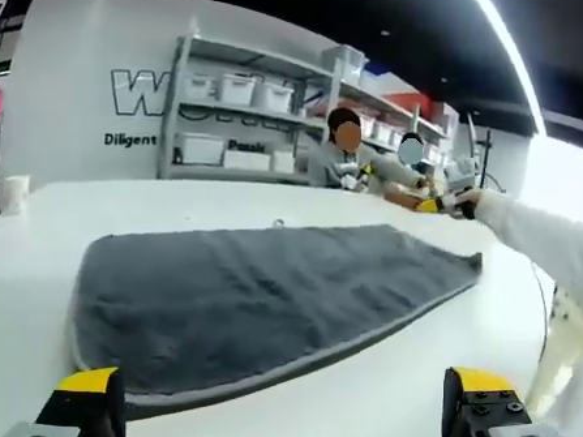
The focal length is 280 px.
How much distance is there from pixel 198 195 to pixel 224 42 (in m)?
1.836

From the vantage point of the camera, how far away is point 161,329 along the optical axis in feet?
0.626

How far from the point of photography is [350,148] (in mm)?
1753

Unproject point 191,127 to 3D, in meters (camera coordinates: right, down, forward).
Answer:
(-0.990, -0.938, 2.546)

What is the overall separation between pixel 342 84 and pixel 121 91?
2222mm

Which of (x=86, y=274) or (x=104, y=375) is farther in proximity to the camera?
(x=86, y=274)

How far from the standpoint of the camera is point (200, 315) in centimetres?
22.4

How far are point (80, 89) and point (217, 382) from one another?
2.808 metres

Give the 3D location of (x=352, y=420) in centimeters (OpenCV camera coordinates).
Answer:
(4.1, 12.9, 14.0)

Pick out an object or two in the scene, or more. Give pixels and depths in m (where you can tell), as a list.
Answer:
- dark grey towel (251, 298): 0.268 m
- white sleeve (570, 245)
- paper cup (14, 189)

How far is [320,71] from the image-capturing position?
97.73 inches

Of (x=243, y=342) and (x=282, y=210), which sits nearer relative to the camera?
(x=243, y=342)

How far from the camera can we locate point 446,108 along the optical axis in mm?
4481

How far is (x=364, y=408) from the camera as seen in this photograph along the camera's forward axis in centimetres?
15.1

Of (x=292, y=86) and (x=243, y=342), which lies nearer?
(x=243, y=342)

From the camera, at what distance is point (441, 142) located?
4.557 m

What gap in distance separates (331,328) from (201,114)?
276.5 centimetres

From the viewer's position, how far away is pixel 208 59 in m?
2.349
